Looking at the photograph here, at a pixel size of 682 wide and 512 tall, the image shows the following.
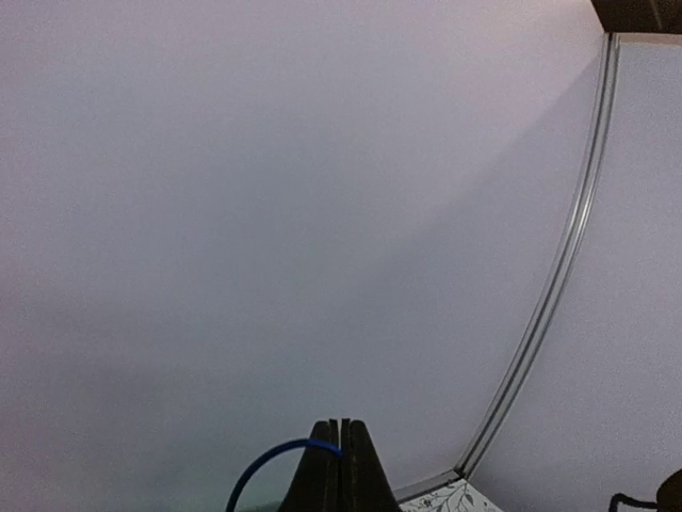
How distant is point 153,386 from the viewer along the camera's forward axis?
0.854 feet

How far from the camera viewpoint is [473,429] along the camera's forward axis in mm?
597

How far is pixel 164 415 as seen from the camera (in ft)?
0.890

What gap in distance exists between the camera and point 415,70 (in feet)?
0.991

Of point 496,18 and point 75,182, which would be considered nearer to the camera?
point 75,182

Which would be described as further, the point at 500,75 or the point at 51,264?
the point at 500,75

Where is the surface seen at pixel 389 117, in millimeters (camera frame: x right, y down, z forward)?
(46, -117, 303)

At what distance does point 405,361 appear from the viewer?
0.412m

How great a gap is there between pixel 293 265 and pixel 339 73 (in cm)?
16.1

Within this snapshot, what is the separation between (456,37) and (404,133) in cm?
12.6

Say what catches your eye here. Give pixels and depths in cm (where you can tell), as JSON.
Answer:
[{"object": "pale wall", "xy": [266, 212], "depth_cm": 27.2}, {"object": "thin blue cable", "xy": [261, 461]}]

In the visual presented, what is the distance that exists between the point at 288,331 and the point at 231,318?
5.5 centimetres

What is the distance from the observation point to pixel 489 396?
0.584 metres

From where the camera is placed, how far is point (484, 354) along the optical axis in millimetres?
517

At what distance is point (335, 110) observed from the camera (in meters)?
0.276

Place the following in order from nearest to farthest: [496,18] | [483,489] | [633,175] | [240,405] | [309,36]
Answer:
[309,36]
[240,405]
[496,18]
[633,175]
[483,489]

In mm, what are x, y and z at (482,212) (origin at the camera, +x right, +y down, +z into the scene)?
(172, -46, 409)

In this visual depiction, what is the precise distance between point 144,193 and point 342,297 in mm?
194
